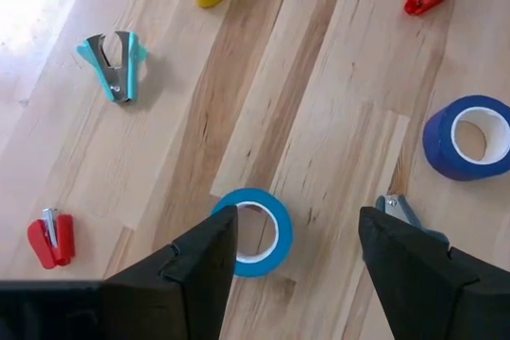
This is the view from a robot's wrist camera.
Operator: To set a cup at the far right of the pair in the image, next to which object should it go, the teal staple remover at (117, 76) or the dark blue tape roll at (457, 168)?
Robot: The dark blue tape roll
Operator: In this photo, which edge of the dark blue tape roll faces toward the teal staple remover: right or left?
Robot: Left
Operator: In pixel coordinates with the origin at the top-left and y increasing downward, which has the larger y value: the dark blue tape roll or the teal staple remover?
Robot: The dark blue tape roll
